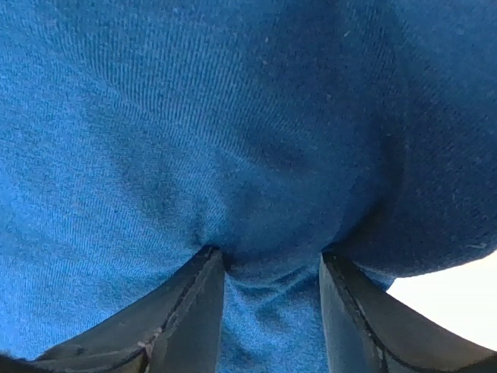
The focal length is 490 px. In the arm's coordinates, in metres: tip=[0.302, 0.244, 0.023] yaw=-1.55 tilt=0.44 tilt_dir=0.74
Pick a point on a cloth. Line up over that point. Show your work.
Cloth: pixel (194, 99)
Spot straight below the gripper: (271, 256)
Offset right in the image ~ -0.015 m
Offset up in the image ~ 0.052 m
Image right, in the arm's axes = (cos(yaw), sin(yaw)) = (cos(-1.55), sin(-1.55)) = (0.021, -1.000)
Image up, in the arm's axes = (-sin(yaw), cos(yaw)) = (1.000, 0.021)
Move = offset right * image right + offset up * image up = -0.015 * (0.021, -1.000) + 0.052 * (1.000, 0.021) = (0.052, 0.016) m
New position = tip + move = (0.302, 0.244) + (0.052, 0.016) = (0.354, 0.260) m
Distance to move = sqrt(0.052**2 + 0.016**2) = 0.054 m
Lined up already (within 0.02 m)? 0.054 >= 0.02, so no
